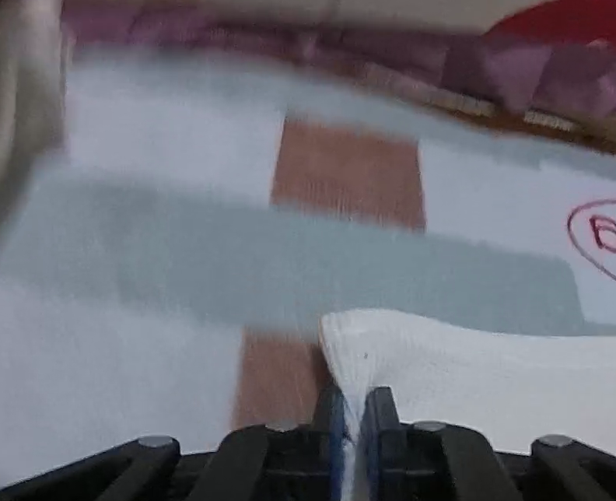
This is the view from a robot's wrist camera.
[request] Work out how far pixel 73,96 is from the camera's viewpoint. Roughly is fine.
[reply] 0.27m
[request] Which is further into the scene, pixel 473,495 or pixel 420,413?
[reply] Pixel 420,413
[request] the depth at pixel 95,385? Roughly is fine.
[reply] 0.18m
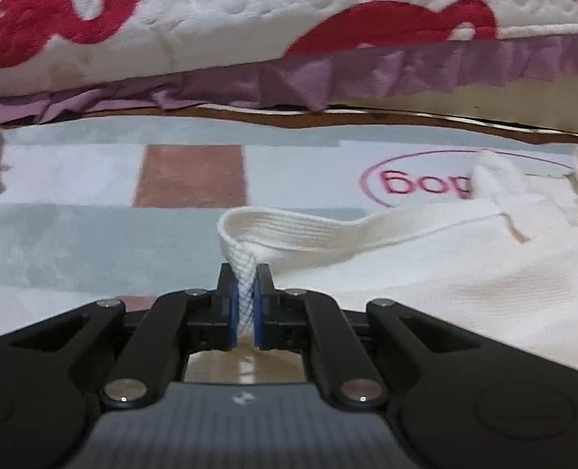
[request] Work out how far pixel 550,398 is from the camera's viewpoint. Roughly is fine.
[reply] 0.06m
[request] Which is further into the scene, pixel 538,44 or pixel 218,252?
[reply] Pixel 538,44
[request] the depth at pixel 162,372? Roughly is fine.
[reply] 0.07m
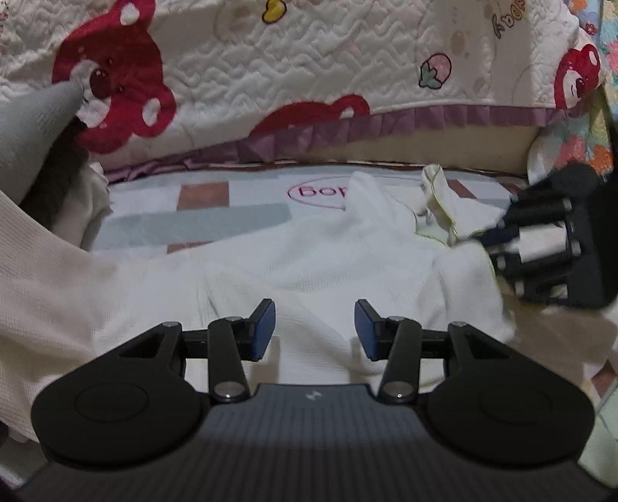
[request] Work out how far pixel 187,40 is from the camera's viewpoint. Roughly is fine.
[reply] 0.30m
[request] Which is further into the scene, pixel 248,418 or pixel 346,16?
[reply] Pixel 346,16
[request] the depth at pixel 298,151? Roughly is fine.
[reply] 0.45m
